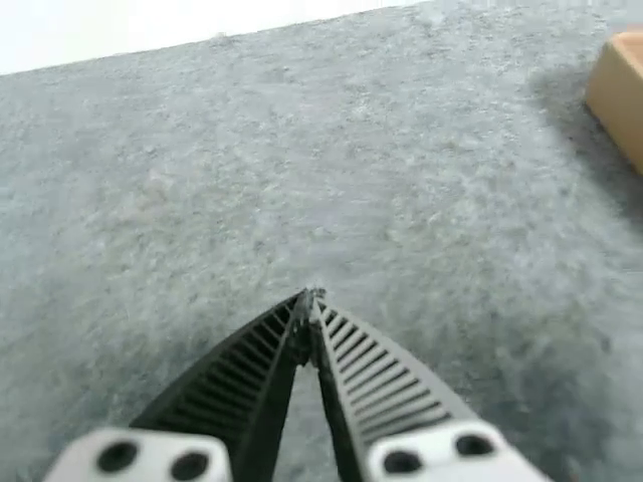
Determine whether the spot at pixel (322, 176) is positioned at a distance of less than 40 centimetres from the camera. Answer yes or no.
yes
Is distance camera to the spot at pixel (603, 58) smaller than 10 centimetres? Answer yes or no.
no
Checking: how far is the spot at pixel (251, 70) from my camera right now? Answer in cm. Number only.
33.0
Camera-to-spot at pixel (588, 354) range? Answer in cm. Number only.
18.5
Which is nearest the camera out of the spot at pixel (289, 304) and the spot at pixel (546, 262)?
spot at pixel (289, 304)
How far back from the lens is the spot at pixel (591, 226)? Answer in cm. Number only.
22.0
